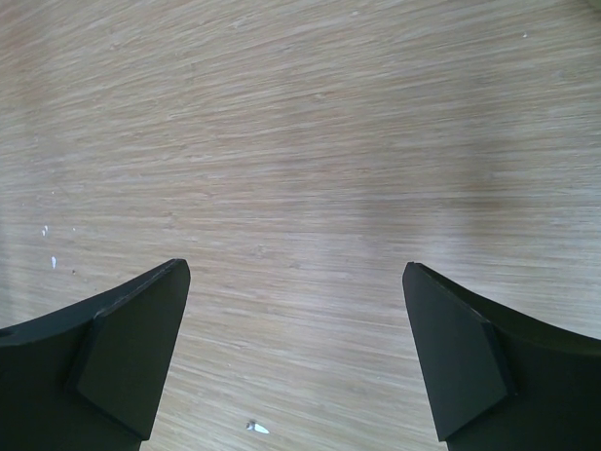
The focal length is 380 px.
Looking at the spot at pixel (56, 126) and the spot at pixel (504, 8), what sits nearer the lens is the spot at pixel (504, 8).
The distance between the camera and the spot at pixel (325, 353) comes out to 293 mm.
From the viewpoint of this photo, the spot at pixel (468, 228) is 231 mm away.
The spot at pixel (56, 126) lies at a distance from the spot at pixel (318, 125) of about 354 mm.
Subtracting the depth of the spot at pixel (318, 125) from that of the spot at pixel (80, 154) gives 155 mm.
